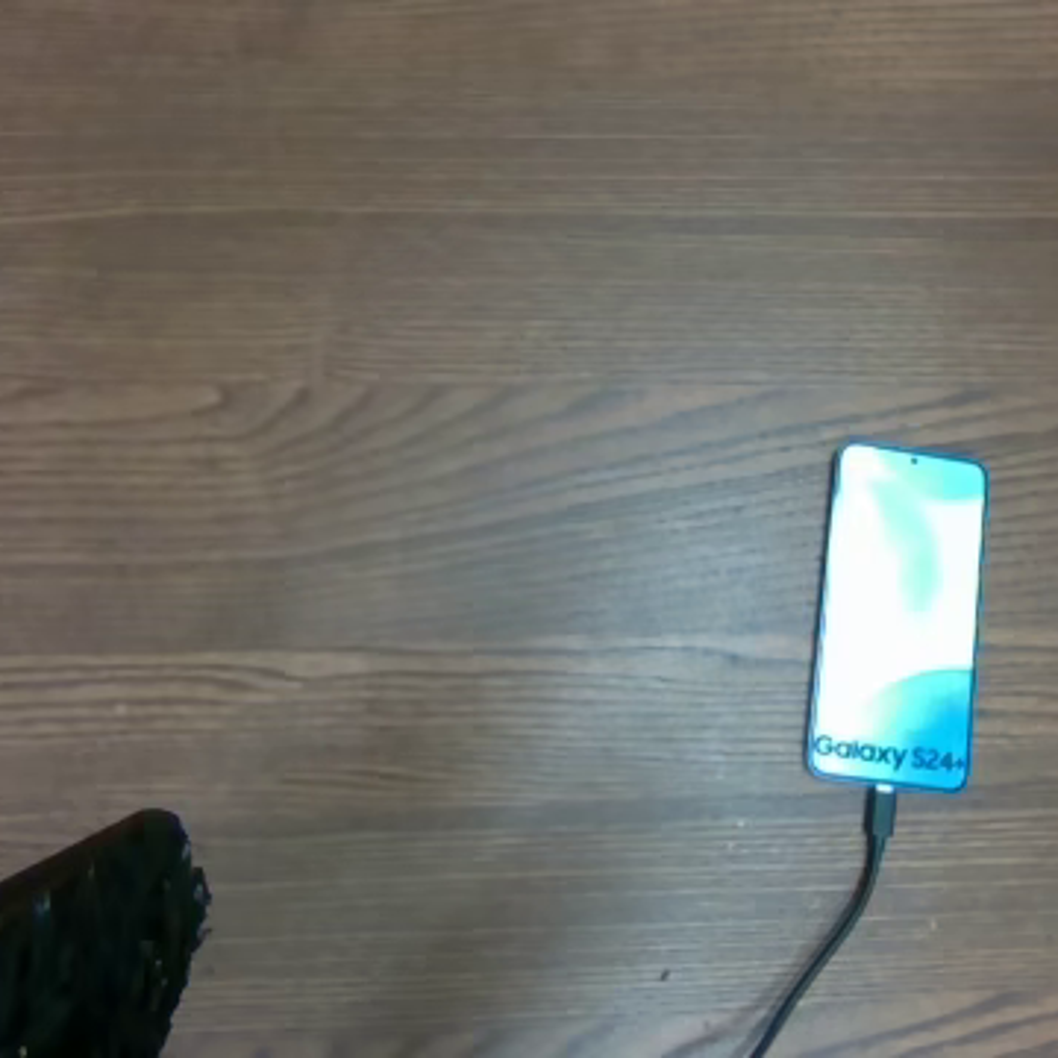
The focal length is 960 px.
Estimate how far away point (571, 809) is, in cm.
42.1
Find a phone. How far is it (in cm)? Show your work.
Pixel: (900, 606)
Edges: (887, 783), (914, 449)
Apparent span = sqrt((914 - 887)^2 + (783 - 449)^2) = 335 px
Actual span ≈ 15.8 cm
Distance = focal length * actual span / apparent span = 960 * 15.8 / 335 = 45.3 cm
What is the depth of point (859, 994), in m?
0.419
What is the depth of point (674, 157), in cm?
49.0
